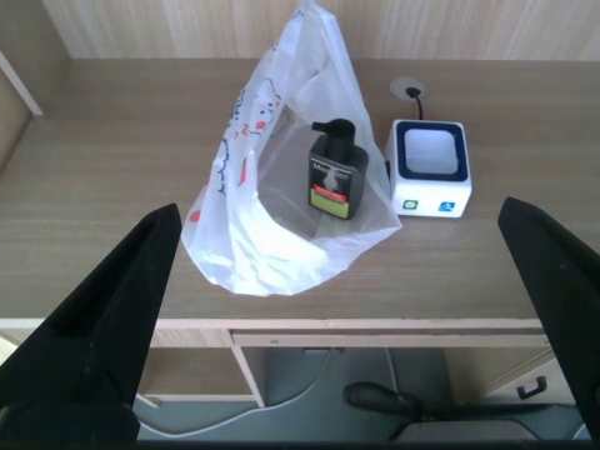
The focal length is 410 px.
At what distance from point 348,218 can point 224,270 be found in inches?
6.79

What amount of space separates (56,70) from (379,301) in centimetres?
61.6

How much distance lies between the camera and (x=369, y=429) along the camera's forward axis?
40.97 inches

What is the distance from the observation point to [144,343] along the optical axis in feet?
0.33

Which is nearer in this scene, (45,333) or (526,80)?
(45,333)

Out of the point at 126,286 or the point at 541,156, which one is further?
the point at 541,156

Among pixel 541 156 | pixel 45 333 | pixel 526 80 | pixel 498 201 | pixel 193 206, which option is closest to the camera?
pixel 45 333

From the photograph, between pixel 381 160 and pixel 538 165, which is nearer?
pixel 381 160

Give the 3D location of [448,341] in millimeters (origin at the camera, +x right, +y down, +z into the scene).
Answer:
(194, 155, 554)

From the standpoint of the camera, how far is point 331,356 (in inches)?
45.53

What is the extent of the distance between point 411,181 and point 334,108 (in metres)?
0.15

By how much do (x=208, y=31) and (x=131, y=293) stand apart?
2.246ft

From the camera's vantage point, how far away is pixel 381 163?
54.0cm

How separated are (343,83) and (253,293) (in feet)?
1.00

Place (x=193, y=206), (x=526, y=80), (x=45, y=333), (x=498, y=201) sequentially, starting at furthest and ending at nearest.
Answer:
(x=526, y=80) > (x=498, y=201) > (x=193, y=206) > (x=45, y=333)

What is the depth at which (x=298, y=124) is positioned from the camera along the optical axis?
0.61 m

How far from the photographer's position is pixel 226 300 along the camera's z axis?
0.47 m

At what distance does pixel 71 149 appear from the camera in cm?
59.8

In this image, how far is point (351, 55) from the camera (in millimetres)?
724

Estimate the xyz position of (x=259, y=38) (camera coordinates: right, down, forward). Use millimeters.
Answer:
(-68, -306, 692)

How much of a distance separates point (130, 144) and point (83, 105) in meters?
0.12

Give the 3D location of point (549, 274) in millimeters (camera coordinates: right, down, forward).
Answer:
(61, 12, 103)

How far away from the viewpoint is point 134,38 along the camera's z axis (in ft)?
2.26
